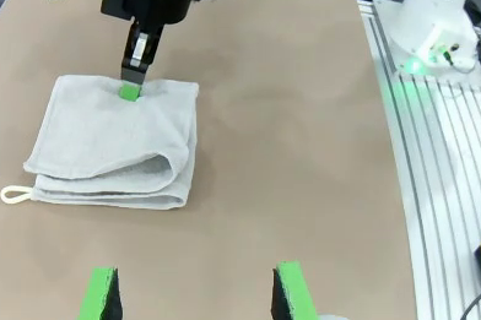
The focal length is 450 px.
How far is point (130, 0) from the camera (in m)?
0.423
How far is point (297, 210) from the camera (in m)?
0.484
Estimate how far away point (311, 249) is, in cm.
46.0
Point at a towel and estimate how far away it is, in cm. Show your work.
Position in the image: (108, 148)
Edge pixels: (37, 139), (195, 145)
Size in pixels = sqrt((195 - 37)^2 + (145 - 139)^2) = 158 px
Real size ≈ 19.3 cm
Depth = focal length * real size / size in pixels = 450 * 19.3 / 158 = 55.0 cm
